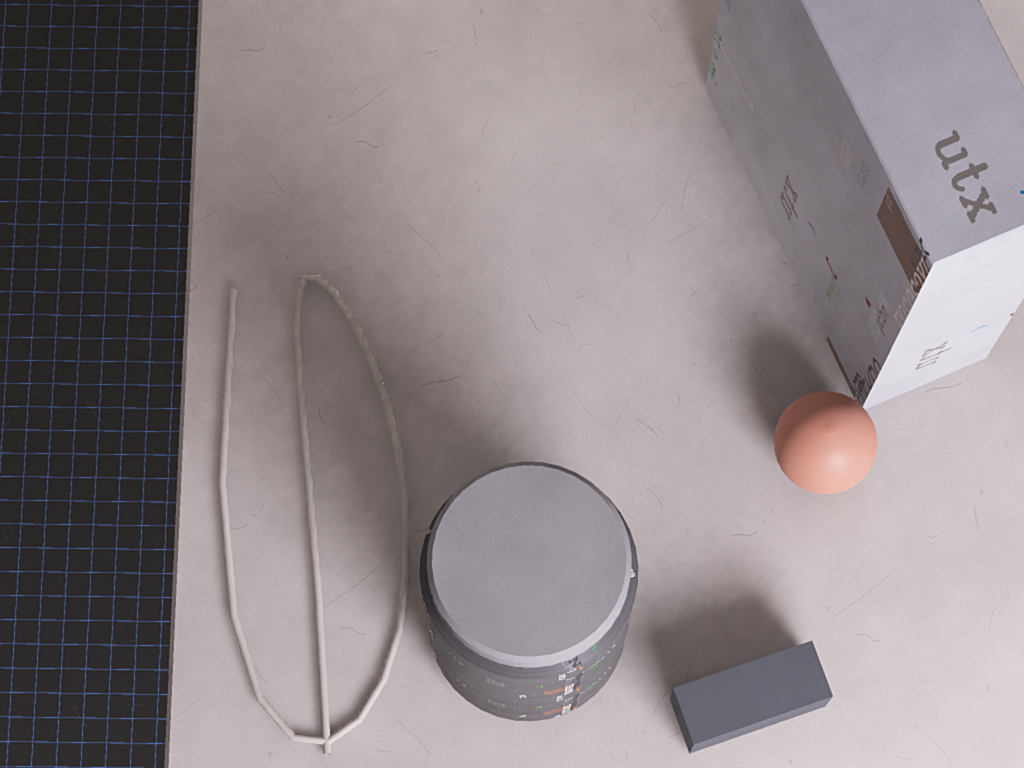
The image puts the jar at (x=528, y=590) at a depth of 1016 millimeters.
The distance between the lens and the ball at (x=825, y=442) is 1131 millimeters.
Of pixel (x=114, y=734) and the block at (x=750, y=697), the one farther from the camera is pixel (x=114, y=734).
Of pixel (x=11, y=696) and pixel (x=863, y=257), the shallower in depth is pixel (x=863, y=257).
Relative to the camera, pixel (x=556, y=227) sits at a depth of 1198 millimeters.
From the ball at (x=825, y=442) to the jar at (x=528, y=590) it is 175 millimeters.
